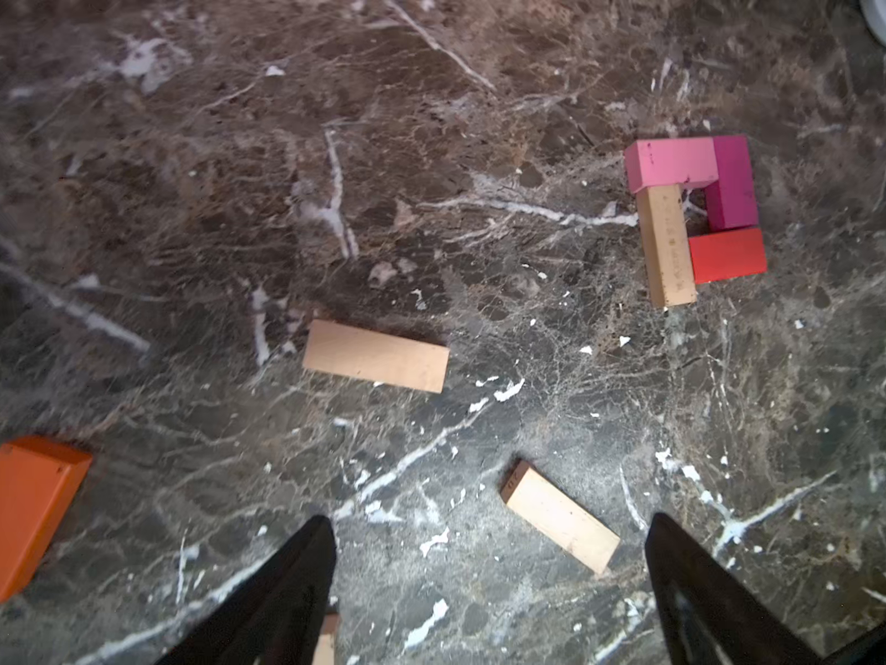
**vertical offset of the red block at (730,252) from the tool axis in the gripper frame? Answer in a sentence.**
In the wrist camera image, the vertical offset of the red block at (730,252) from the gripper's pointing line is 12 mm up.

**vertical offset of the pink block at (659,160) from the tool axis in the gripper frame? Answer in a sentence.**
In the wrist camera image, the vertical offset of the pink block at (659,160) from the gripper's pointing line is 66 mm up.

**Compute the distance along the gripper's forward axis from the finger tips to the red block at (730,252). Answer in a sentence.**
The forward distance from the fingertips along the gripper's axis to the red block at (730,252) is 187 mm.

